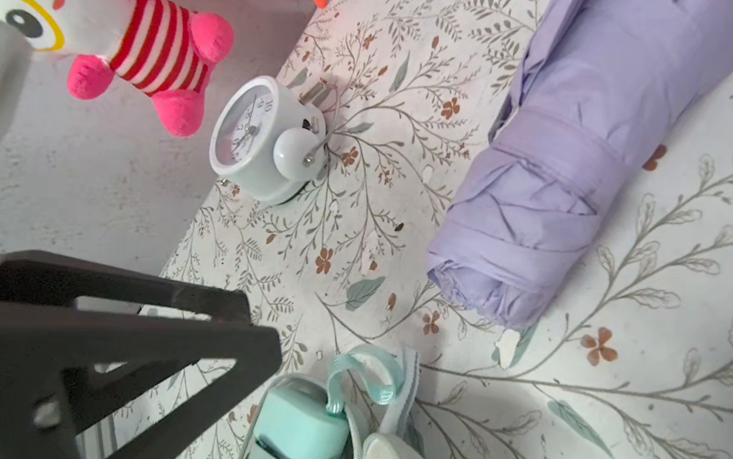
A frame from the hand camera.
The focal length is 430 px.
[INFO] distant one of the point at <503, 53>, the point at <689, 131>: point at <503, 53>
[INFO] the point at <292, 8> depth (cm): 50
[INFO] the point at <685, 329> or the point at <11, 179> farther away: point at <11, 179>
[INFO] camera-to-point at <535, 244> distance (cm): 15
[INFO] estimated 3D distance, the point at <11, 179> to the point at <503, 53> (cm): 51
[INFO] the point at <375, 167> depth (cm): 31
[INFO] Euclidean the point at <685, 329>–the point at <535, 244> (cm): 6
